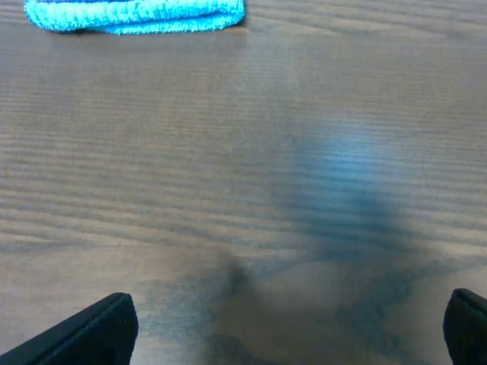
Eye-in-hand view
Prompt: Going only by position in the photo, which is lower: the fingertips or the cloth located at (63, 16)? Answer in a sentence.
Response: The fingertips are lower in the photo.

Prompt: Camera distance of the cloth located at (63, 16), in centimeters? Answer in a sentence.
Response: The z-distance from the camera to the cloth is 24.8 cm.

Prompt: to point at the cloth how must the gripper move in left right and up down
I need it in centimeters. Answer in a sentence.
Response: For a straight-on approach to the cloth, shift the end effector 16.3 cm to the left and 7.8 cm up.

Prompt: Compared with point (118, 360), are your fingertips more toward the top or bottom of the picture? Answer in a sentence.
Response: The fingertips are closer to the top edge than point (118, 360).

